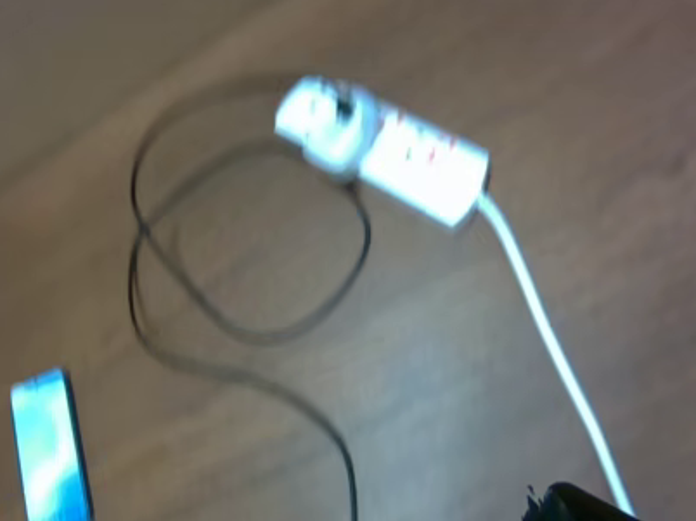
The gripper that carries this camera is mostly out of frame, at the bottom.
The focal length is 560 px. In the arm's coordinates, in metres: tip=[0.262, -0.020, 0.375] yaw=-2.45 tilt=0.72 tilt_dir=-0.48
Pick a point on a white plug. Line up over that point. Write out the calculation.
White plug: at (364, 141)
Where the gripper would land: (427, 450)
Error right in the image ≈ -0.037 m
Error up in the image ≈ 0.260 m
Image right, in the arm's axes = (cos(yaw), sin(yaw)) = (cos(-2.45), sin(-2.45)) = (-0.770, -0.638)
Image up, in the arm's axes = (-sin(yaw), cos(yaw)) = (0.638, -0.770)
Move = error right × image right + error up × image up = -0.037 × (-0.770, -0.638) + 0.260 × (0.638, -0.770) = (0.194, -0.177) m
Goal = tip + move = (0.262, -0.020) + (0.194, -0.177) = (0.456, -0.197) m
Distance to move = √(0.194² + (-0.177)²) = 0.263 m
Lined up before moving (within 0.02 m)? 0.263 ≥ 0.02, so no
